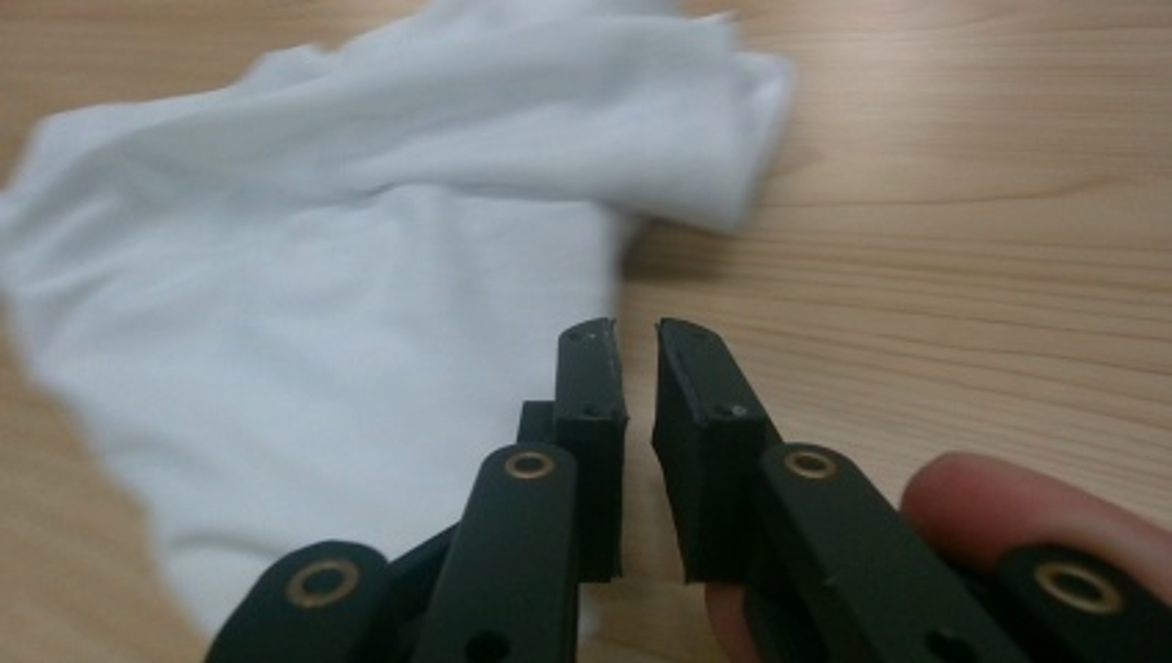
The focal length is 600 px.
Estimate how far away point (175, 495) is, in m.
0.14
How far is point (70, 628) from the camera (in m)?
0.13
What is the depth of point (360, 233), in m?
0.16
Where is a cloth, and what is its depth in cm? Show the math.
Position in the image: (344, 277)
Endpoints: (67, 401), (787, 101)
Apparent span = √((787 − 67)² + (401 − 101)²) = 780 px
True span ≈ 20.6 cm
Distance = focal length × true span ÷ apparent span = 600 × 20.6 ÷ 780 = 15.8 cm
